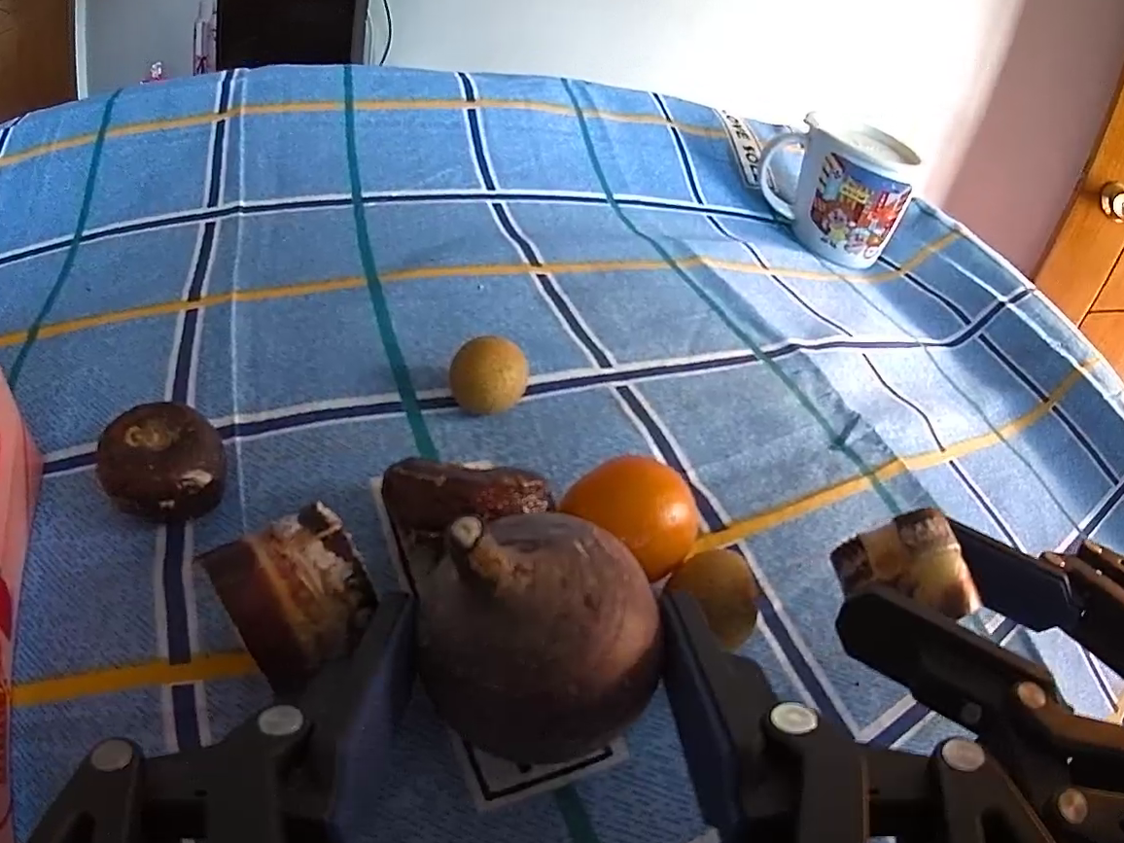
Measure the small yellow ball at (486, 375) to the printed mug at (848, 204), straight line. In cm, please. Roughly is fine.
32
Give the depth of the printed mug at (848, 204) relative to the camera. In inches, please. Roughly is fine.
14
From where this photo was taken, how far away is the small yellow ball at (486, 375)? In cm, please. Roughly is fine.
19
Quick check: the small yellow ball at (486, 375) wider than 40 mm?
no
